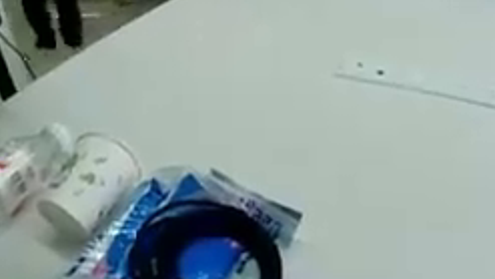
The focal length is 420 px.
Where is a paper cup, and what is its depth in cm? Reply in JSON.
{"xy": [77, 205], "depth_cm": 33.7}
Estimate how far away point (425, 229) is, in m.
0.307
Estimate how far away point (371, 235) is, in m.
0.316
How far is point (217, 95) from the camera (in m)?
0.539
